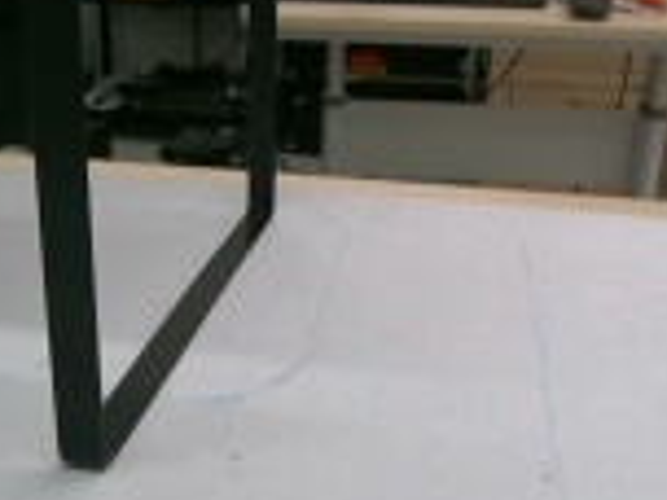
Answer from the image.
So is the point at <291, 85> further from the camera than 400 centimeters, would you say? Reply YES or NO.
NO
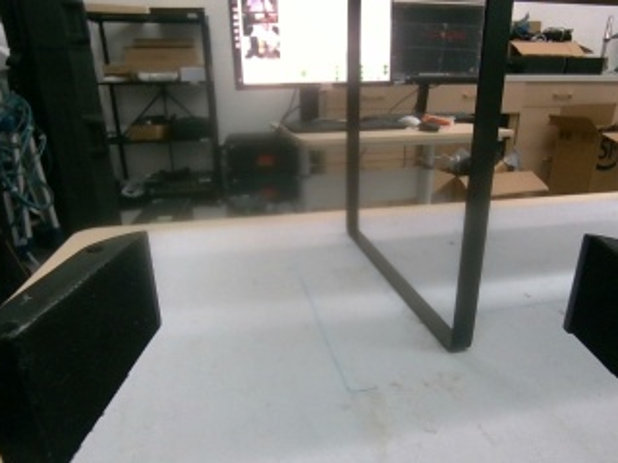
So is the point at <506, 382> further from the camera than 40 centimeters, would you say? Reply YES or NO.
NO
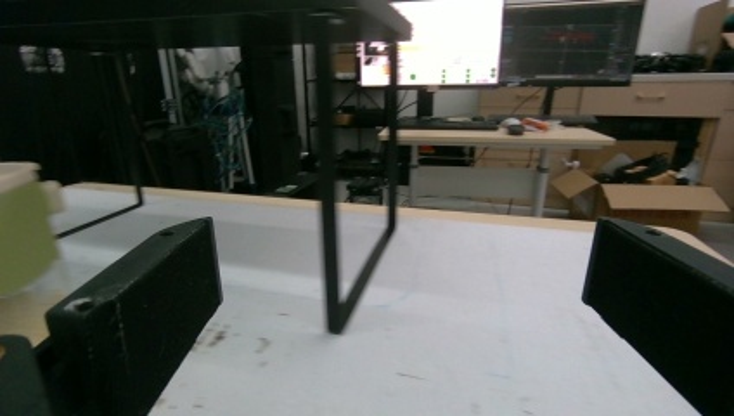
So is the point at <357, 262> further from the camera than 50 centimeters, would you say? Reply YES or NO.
NO
